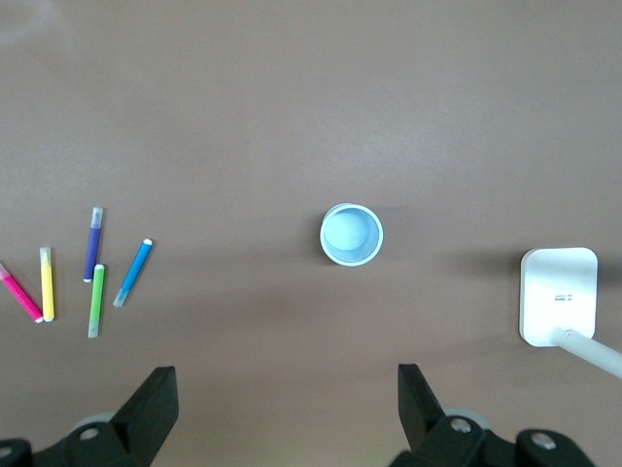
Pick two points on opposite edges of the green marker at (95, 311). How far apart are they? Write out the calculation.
Actual size ≈ 13.7 cm
Edge pixels: (93, 338), (100, 263)
Apparent size = √((100 - 93)² + (338 - 263)²) = 75 px
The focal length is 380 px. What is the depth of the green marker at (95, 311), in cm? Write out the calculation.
Depth = focal length · actual size / apparent size = 380 · 13.7 / 75 = 69.4 cm
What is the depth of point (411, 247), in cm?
64.1
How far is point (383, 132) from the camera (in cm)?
62.2
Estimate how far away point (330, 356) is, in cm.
66.6
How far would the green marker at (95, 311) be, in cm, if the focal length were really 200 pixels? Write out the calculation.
Depth = focal length · actual size / apparent size = 200 · 13.7 / 75 = 36.5 cm
